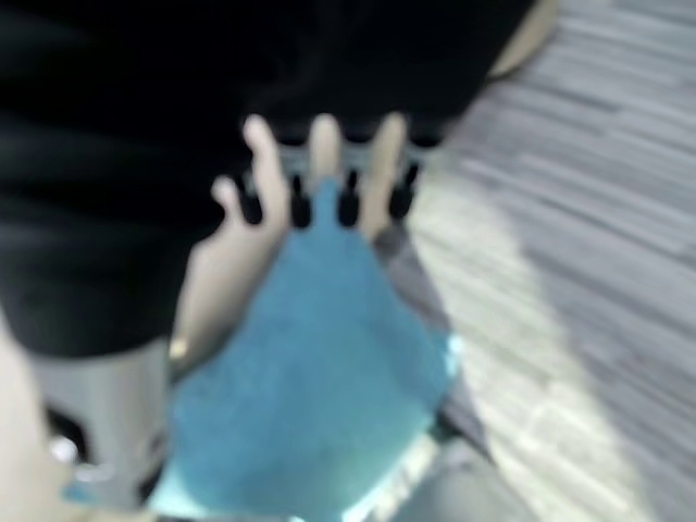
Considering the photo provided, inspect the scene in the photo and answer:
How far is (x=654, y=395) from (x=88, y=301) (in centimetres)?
66.2

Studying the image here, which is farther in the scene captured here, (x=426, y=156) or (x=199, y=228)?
(x=426, y=156)

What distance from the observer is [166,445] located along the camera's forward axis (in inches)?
4.62

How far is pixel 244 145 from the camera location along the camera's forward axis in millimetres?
67

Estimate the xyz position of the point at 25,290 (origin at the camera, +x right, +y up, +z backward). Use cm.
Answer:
(-5.7, -0.2, -6.4)

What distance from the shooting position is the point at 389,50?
0.069 metres

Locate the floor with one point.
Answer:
(587, 327)

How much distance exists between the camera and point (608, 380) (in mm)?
495

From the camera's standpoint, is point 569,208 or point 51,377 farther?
point 569,208

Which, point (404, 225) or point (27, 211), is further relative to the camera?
point (404, 225)

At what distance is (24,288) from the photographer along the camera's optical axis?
6.4cm

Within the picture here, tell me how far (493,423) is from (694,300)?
360 mm

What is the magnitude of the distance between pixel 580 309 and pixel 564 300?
0.024m

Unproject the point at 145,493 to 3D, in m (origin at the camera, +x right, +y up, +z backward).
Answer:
(-0.058, -0.067, -0.107)

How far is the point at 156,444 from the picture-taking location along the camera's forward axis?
0.105 metres

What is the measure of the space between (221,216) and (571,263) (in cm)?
65.8

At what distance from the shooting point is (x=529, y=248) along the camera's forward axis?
60.2cm

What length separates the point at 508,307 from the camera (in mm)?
566
